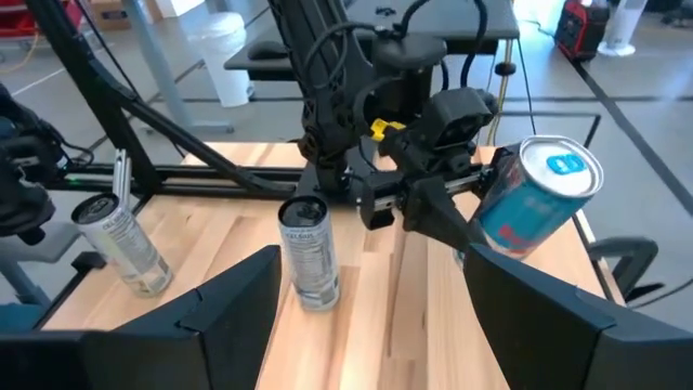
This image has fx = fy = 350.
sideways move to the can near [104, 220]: Left 0.294m.
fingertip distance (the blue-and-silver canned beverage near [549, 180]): 0.157m.
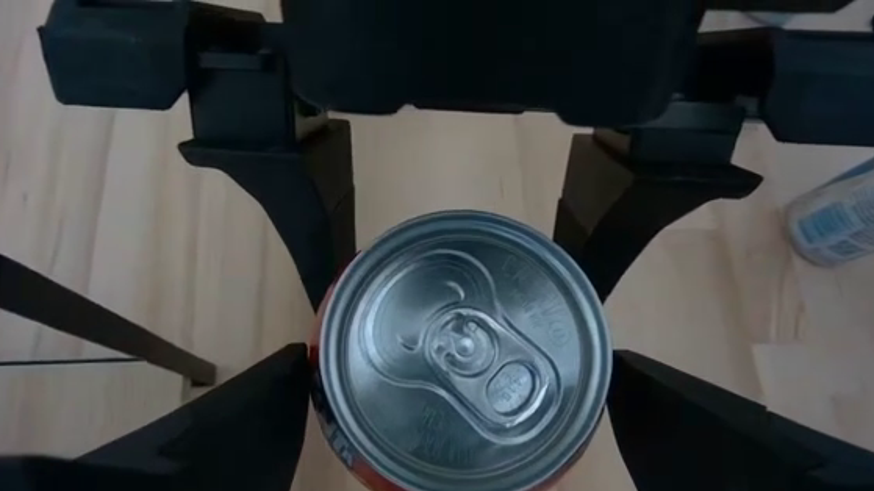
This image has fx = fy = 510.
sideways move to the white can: Right 0.247m.
